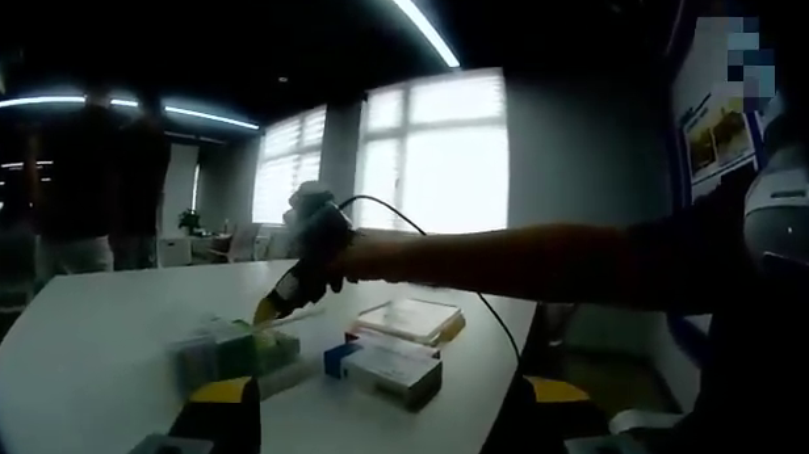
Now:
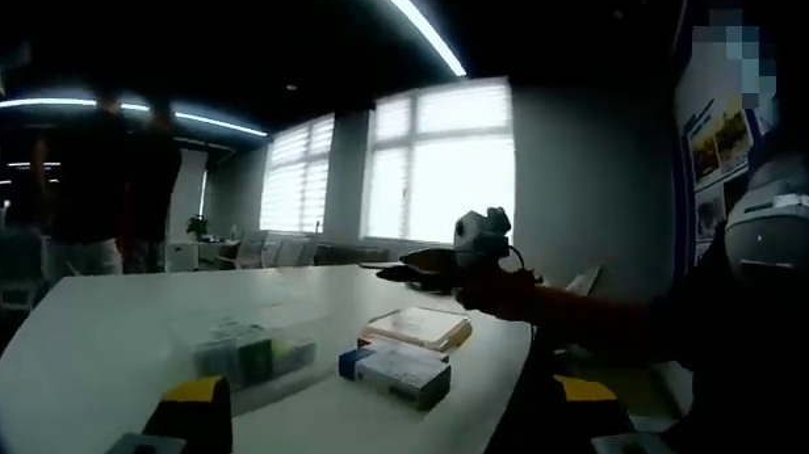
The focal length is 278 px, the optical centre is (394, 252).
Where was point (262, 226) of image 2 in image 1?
[254, 219]
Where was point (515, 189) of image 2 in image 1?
[508, 180]
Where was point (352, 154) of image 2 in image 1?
[344, 145]
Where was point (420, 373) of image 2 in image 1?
[410, 370]
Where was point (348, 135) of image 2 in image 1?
[340, 127]
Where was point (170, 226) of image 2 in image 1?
[161, 221]
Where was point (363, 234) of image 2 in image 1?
[355, 225]
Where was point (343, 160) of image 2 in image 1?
[335, 152]
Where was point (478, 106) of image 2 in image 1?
[472, 97]
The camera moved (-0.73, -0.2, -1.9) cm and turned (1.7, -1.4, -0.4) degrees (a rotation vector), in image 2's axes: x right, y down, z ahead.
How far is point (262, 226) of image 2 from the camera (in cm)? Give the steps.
In image 1: (254, 219)
Lens distortion: too large to triangulate
Depth ≈ 488.9 cm
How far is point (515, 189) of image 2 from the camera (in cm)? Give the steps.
In image 1: (508, 180)
Lens distortion: too large to triangulate
Depth ≈ 237.6 cm
